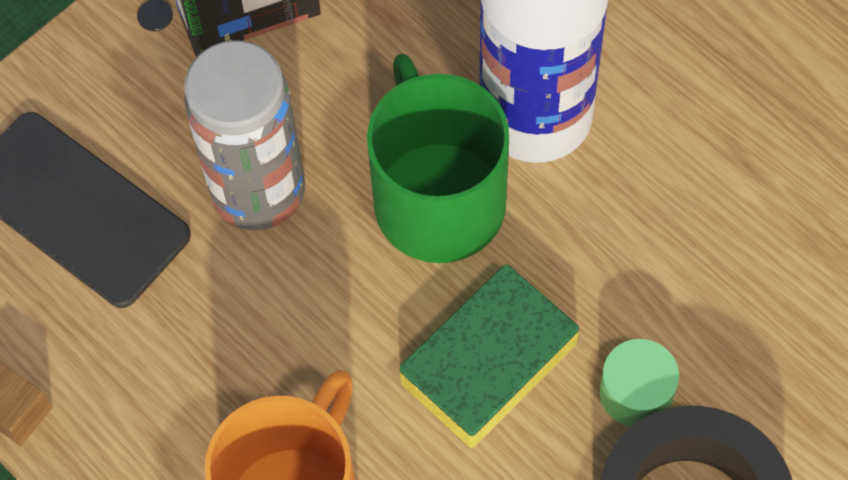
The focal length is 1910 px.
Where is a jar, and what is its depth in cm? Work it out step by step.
Position in the image: (245, 134)
Edge pixels: (196, 147), (294, 123)
Size in pixels = sqrt((294 - 196)^2 + (147 - 123)^2) = 101 px
Physical size: about 6.1 cm
Depth = focal length * physical size / size in pixels = 1910 * 6.1 / 101 = 115.4 cm
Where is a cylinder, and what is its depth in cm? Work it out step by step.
Position in the image: (638, 381)
Edge pixels: (600, 397), (675, 361)
Size in pixels = sqrt((675 - 600)^2 + (397 - 361)^2) = 83 px
Physical size: about 5.1 cm
Depth = focal length * physical size / size in pixels = 1910 * 5.1 / 83 = 117.4 cm
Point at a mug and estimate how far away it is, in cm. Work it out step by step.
Position in the image: (438, 158)
Edge pixels: (432, 262), (441, 74)
Size in pixels = sqrt((441 - 432)^2 + (262 - 74)^2) = 188 px
Physical size: about 12.4 cm
Depth = focal length * physical size / size in pixels = 1910 * 12.4 / 188 = 126.0 cm
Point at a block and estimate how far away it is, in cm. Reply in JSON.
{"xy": [20, 406], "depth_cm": 116.7}
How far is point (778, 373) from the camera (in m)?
1.198
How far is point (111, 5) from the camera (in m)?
1.316
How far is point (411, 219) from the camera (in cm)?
117.9
